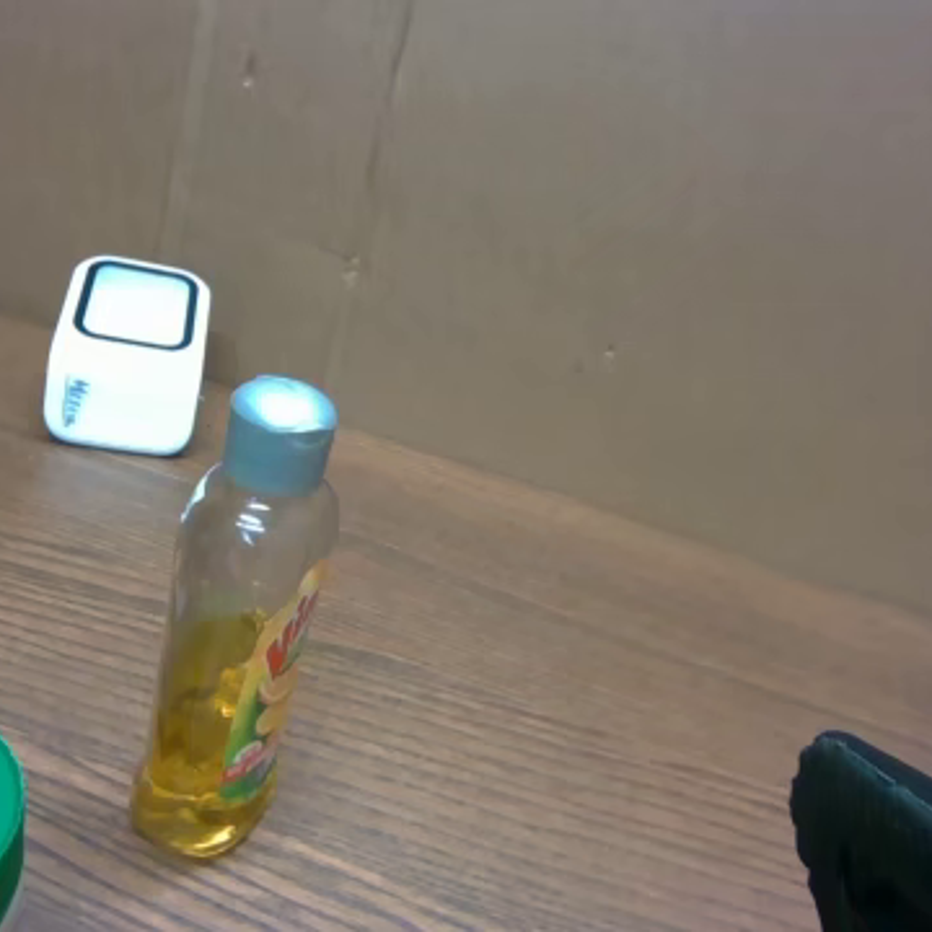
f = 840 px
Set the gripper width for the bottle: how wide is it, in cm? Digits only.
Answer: 4.0
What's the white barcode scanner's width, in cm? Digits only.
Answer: 8.6
